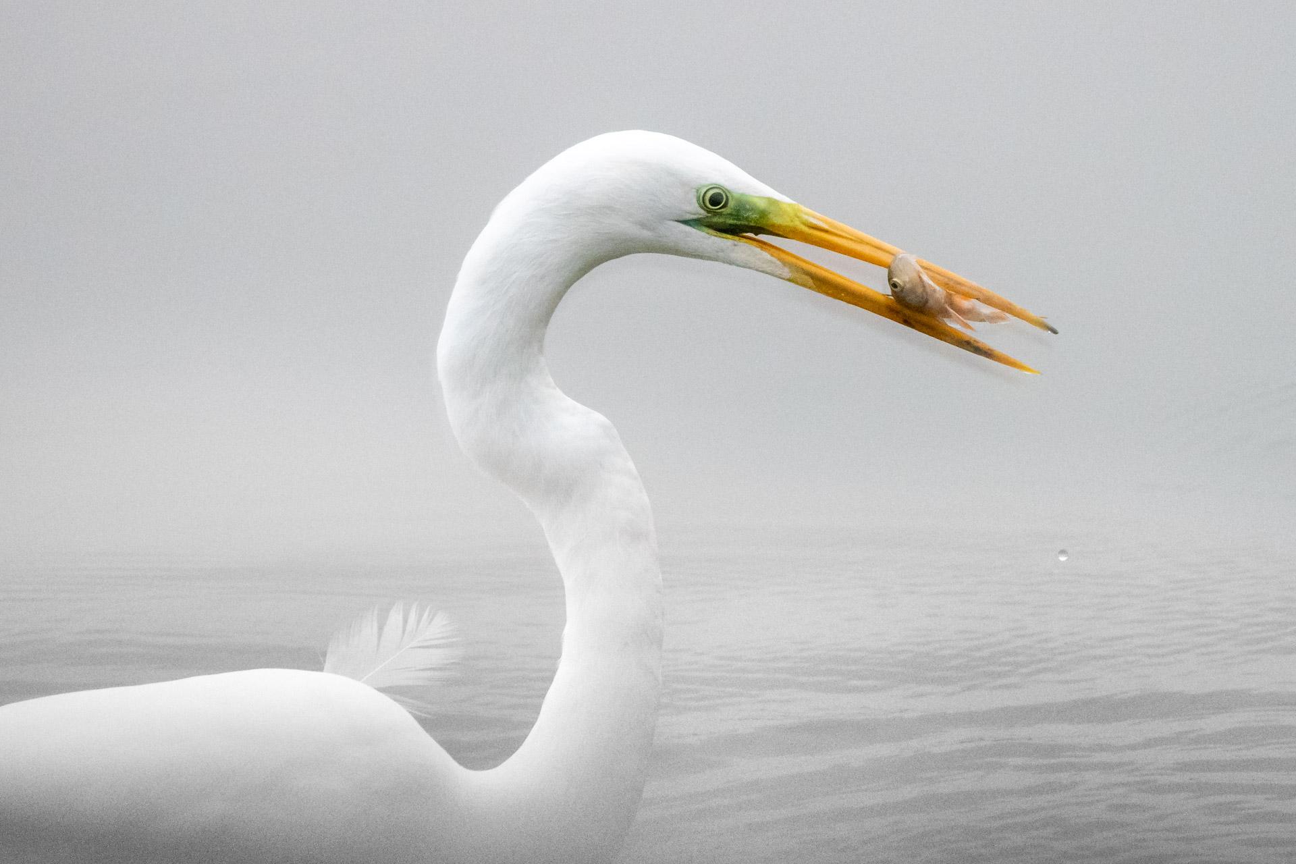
Seen from the camera, the wispy feather at [395, 651] lies further off than the small fish at [935, 295] by about 100 millimetres.
The distance from the camera to the spot at pixel [612, 667] is 603 millimetres.
The distance of the small fish at [935, 295] from the wispy feather at [395, 651] is about 273 millimetres.
The spot at pixel [41, 734] appears at a camera distance of 583 millimetres.
The range from the camera to the spot at pixel [761, 210] is 612 millimetres.
Relative to the camera, the spot at pixel [566, 480] sits at a depth of 605 millimetres.
